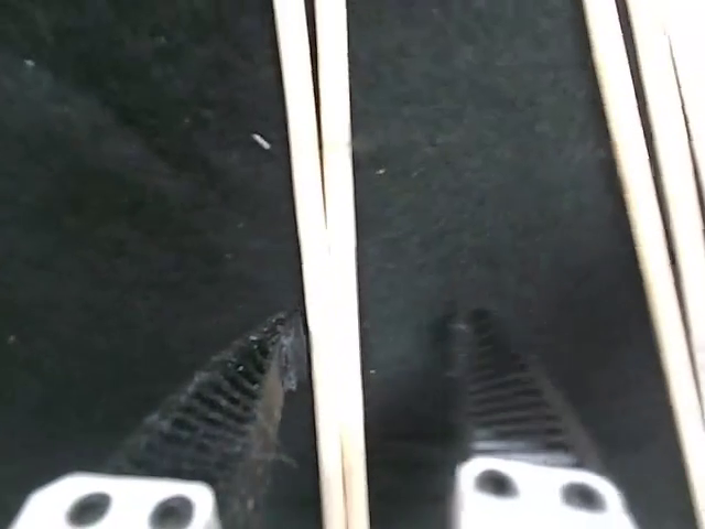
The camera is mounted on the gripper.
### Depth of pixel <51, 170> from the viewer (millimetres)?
The depth is 106 millimetres.

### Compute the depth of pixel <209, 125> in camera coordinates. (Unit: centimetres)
10.6 centimetres.

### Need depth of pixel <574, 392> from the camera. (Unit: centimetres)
Roughly 12.9 centimetres from the viewpoint.

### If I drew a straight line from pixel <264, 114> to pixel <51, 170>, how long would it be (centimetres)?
That's roughly 4.7 centimetres.

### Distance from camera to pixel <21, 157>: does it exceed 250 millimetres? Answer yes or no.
No

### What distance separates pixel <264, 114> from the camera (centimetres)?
Maybe 10.6 centimetres.

